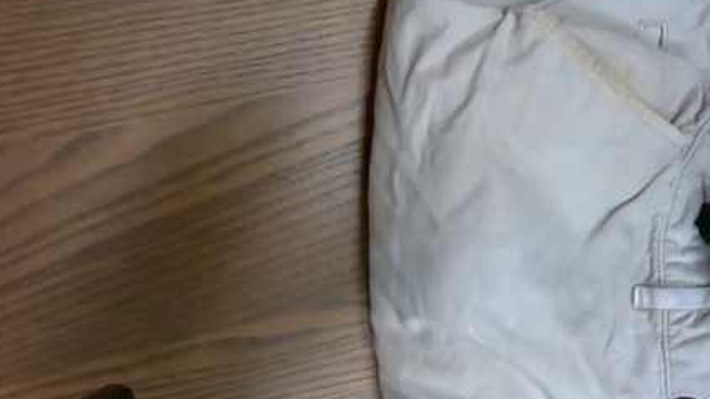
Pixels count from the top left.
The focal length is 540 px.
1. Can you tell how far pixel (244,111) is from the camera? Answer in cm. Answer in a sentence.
The z-distance from the camera to pixel (244,111) is 30.1 cm.
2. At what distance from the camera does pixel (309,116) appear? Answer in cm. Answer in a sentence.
The picture puts pixel (309,116) at a depth of 30.5 cm.
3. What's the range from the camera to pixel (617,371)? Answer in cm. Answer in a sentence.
Seen from the camera, pixel (617,371) lies at a depth of 29.9 cm.
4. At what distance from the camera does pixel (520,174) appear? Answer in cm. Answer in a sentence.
From where the picture was taken, pixel (520,174) is about 28.3 cm away.
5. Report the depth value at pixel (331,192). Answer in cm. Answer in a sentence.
Pixel (331,192) lies at roughly 31.1 cm from the camera.
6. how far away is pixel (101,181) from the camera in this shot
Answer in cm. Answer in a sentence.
Pixel (101,181) sits 29.6 cm from the camera.
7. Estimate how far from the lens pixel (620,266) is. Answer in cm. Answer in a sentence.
Along the camera's viewing axis, pixel (620,266) is 30.1 cm out.
